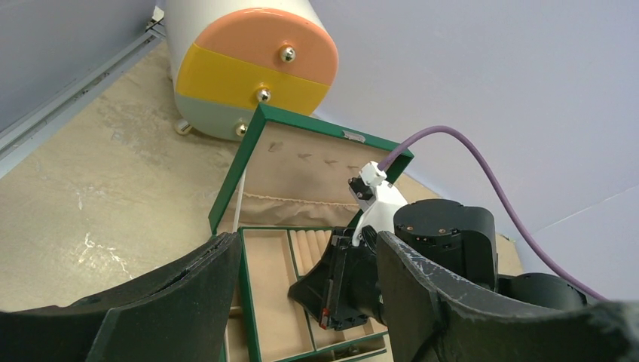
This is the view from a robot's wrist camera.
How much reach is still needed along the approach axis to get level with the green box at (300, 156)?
20.1 centimeters
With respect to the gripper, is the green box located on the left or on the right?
left
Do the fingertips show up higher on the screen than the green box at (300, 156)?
no
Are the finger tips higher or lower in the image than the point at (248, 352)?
higher
